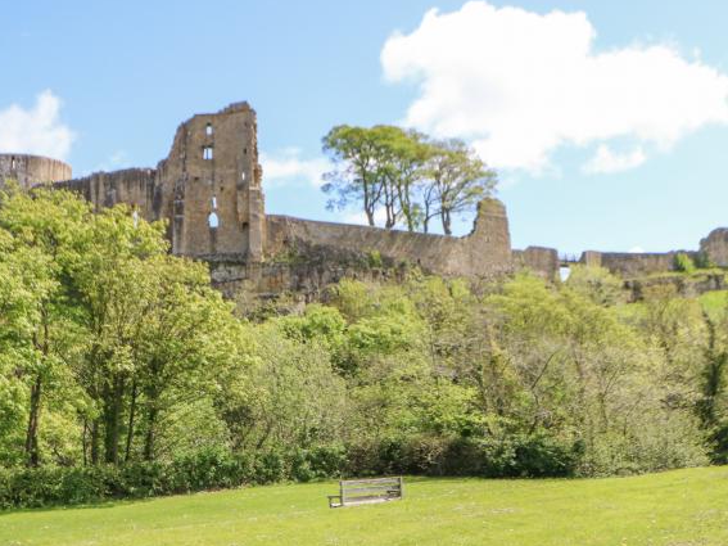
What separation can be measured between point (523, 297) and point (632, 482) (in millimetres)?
18578

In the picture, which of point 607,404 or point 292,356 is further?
point 292,356

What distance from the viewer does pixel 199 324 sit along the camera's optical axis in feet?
83.8

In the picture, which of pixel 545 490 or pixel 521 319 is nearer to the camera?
pixel 545 490

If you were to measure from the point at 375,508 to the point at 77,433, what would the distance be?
1486 cm

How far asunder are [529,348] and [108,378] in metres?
15.5

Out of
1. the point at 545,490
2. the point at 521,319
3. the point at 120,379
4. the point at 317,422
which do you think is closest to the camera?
the point at 545,490

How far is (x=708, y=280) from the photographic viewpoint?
220 feet

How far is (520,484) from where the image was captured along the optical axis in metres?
22.4

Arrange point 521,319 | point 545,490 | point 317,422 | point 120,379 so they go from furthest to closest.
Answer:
point 521,319 > point 317,422 > point 120,379 > point 545,490

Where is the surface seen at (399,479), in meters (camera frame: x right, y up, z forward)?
(1.00, -5.74, 20.60)

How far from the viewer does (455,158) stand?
6199 centimetres

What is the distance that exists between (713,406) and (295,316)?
2386cm

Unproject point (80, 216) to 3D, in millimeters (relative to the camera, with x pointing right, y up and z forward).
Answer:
(-10145, 2015, 26964)

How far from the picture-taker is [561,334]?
3375cm

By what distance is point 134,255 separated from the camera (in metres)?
26.7

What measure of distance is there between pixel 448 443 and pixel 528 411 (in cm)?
319

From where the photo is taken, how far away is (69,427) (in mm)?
27745

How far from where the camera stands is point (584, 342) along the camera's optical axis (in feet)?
107

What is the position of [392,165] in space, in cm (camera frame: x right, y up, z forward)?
(229, 870, 6054)

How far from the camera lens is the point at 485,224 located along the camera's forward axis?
210ft

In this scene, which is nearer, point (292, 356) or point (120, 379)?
point (120, 379)

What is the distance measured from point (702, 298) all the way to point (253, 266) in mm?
37001
